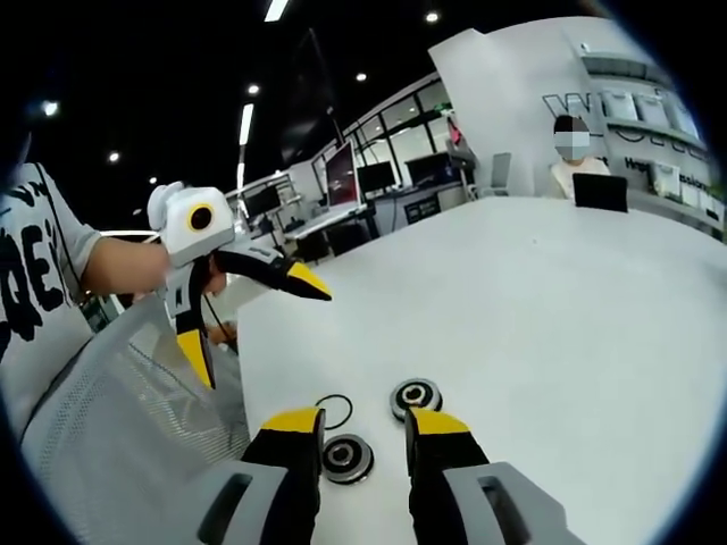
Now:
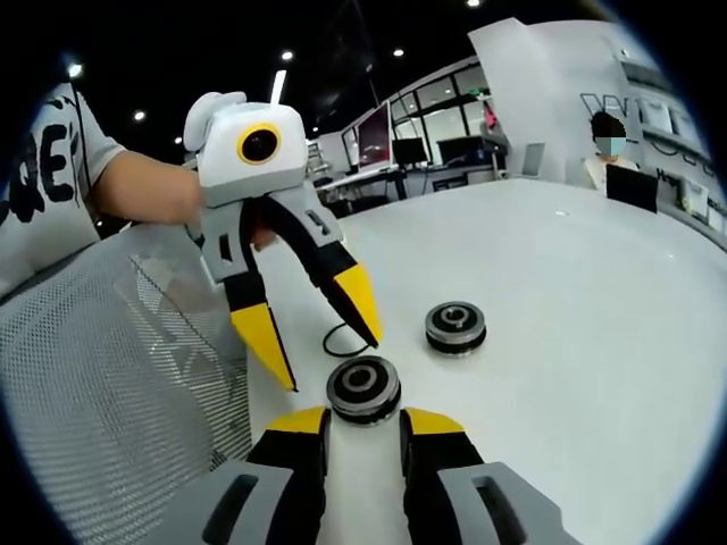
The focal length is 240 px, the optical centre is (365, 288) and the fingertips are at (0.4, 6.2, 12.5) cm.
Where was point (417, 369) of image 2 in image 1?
[387, 440]
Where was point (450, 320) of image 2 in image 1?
[410, 400]
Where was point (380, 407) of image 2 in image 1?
[358, 475]
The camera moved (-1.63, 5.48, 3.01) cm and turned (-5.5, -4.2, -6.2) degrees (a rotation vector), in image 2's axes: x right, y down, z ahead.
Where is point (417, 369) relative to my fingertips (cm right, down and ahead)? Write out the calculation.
Match in image 1: (387, 440)
Lens distortion: too large to triangulate
Depth: about 14.8 cm
Right of the camera: about 3.4 cm
Down from the camera: about 5.3 cm
From the fingertips = (right, down, depth) - fingertips = (3.4, 5.3, 14.8) - (0.4, 6.2, 12.5) = (3.0, -0.9, 2.3) cm
Between the fingers? no
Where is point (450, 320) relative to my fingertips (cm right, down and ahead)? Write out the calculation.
Match in image 1: (410, 400)
Lens distortion: too large to triangulate
Depth: about 15.7 cm
Right of the camera: about 5.8 cm
Down from the camera: about 2.2 cm
From the fingertips = (right, down, depth) - fingertips = (5.8, 2.2, 15.7) - (0.4, 6.2, 12.5) = (5.4, -4.0, 3.2) cm
Between the fingers? no
